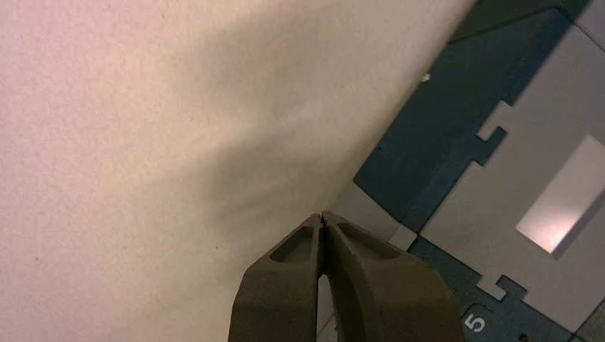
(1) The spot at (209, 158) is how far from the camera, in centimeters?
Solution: 19
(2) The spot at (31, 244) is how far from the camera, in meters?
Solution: 0.19
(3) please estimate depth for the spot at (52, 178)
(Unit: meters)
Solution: 0.18
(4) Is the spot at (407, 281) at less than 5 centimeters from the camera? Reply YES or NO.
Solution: NO
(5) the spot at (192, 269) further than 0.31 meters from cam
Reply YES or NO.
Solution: NO
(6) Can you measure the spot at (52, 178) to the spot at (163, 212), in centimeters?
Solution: 7
